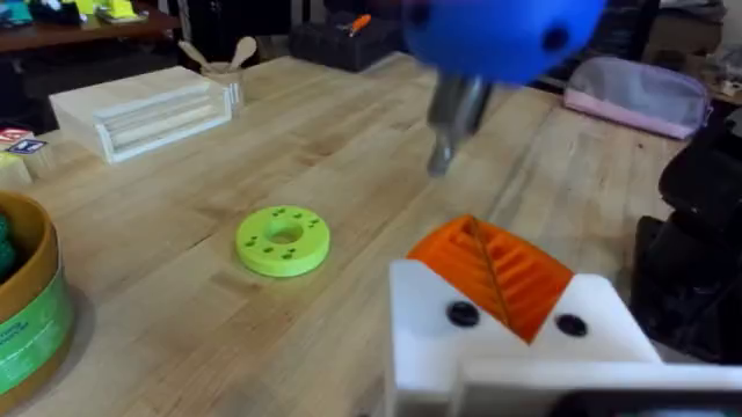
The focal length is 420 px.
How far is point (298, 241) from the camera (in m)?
0.397
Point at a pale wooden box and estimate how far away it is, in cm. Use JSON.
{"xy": [135, 114], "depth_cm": 53.3}
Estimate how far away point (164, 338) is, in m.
0.325
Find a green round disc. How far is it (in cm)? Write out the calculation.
Pixel: (282, 242)
Endpoints: (235, 242), (329, 242)
Apparent size = 329 - 235 = 94 px
True size: about 8.7 cm
Distance = focal length * true size / apparent size = 420 * 8.7 / 94 = 38.9 cm
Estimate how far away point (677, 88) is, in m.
0.755
